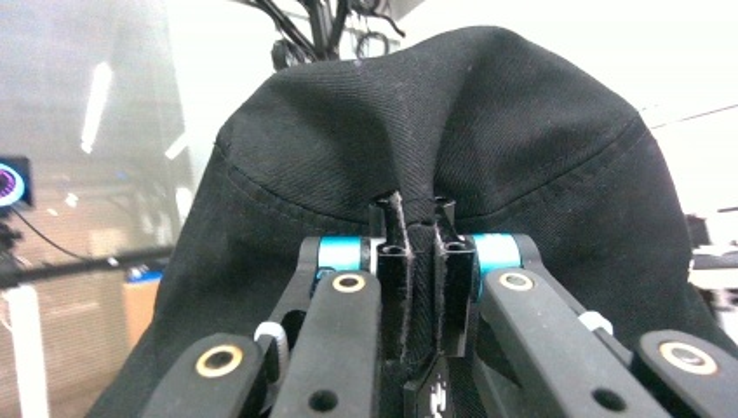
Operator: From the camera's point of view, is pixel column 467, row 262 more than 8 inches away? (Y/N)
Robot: N
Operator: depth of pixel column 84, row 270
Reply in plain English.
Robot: Pixel column 84, row 270 has a depth from the camera of 1.038 metres.
